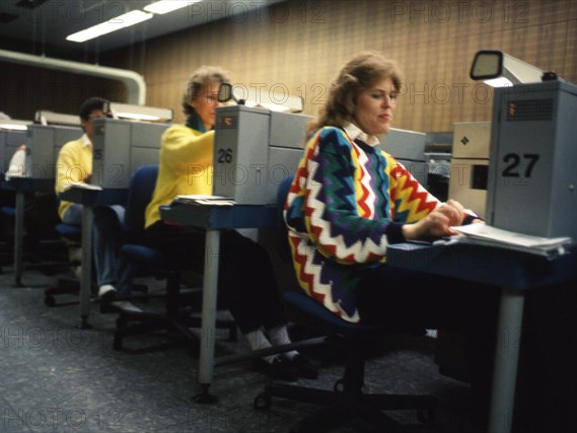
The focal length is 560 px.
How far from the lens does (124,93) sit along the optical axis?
7904 mm

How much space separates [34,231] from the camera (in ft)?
14.3

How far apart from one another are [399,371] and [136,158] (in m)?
1.77

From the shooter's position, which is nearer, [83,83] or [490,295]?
[490,295]

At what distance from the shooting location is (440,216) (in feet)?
4.41

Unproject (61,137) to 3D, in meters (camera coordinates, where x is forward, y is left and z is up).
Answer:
(3.93, 1.60, 0.56)

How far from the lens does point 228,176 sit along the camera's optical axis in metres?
2.05

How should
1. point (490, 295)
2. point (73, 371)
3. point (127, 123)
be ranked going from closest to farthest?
1. point (490, 295)
2. point (73, 371)
3. point (127, 123)

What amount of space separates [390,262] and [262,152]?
0.98m

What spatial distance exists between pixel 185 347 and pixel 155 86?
512cm

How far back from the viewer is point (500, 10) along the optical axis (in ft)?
11.0

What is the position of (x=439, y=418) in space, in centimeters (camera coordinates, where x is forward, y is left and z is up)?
(197, -53, -71)

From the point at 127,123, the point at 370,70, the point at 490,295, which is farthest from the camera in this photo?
the point at 127,123

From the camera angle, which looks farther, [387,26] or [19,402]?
[387,26]

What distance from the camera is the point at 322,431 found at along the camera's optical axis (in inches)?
63.7

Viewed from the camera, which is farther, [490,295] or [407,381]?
[407,381]

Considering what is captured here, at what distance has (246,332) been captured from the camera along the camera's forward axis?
2253 millimetres

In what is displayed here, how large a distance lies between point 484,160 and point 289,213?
761mm

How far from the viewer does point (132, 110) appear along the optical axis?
133 inches

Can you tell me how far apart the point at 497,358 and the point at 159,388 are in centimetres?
138

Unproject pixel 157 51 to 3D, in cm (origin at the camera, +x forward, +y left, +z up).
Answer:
(700, 164, 207)

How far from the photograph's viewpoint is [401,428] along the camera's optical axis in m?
1.58

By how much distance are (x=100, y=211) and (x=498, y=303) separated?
8.04ft
